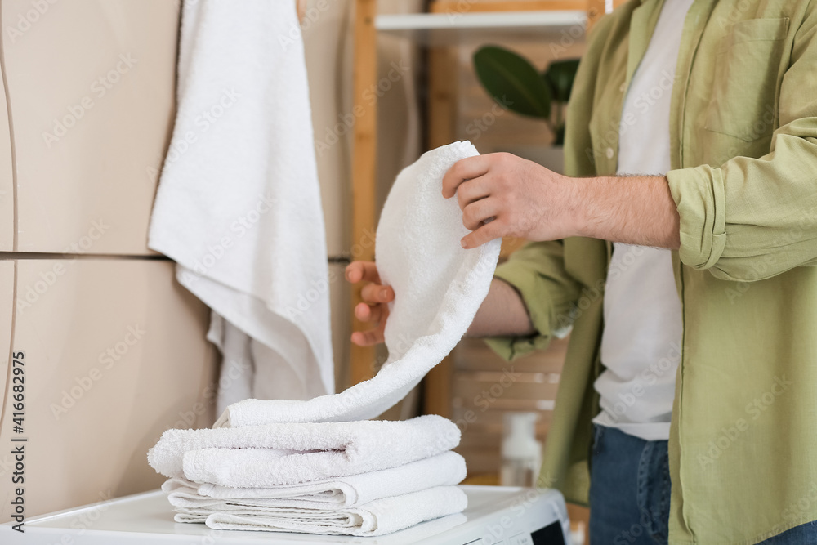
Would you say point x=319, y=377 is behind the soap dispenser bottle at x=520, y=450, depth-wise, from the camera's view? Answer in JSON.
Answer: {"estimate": false}
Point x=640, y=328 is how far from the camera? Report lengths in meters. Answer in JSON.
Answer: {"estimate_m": 1.104}
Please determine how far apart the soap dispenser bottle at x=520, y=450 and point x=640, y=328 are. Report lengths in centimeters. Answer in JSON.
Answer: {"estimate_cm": 49.2}
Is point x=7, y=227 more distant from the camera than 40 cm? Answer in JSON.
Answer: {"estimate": true}
